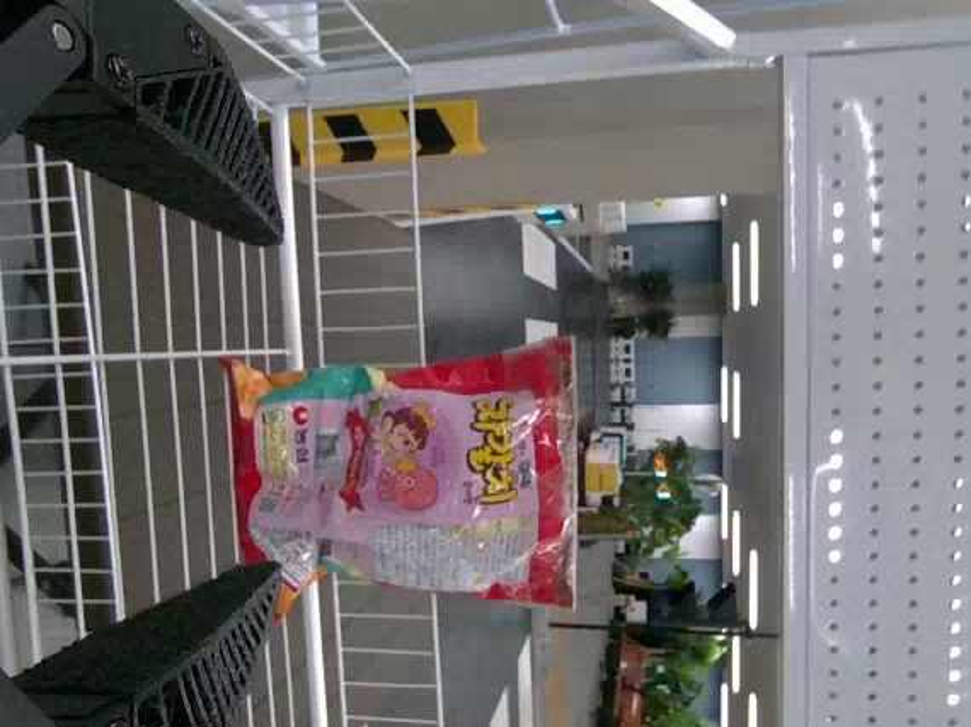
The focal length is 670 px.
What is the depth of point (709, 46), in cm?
40.0
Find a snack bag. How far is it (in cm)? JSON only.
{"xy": [426, 477], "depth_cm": 39.6}
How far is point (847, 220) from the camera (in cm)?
41.8
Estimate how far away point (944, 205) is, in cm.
40.9
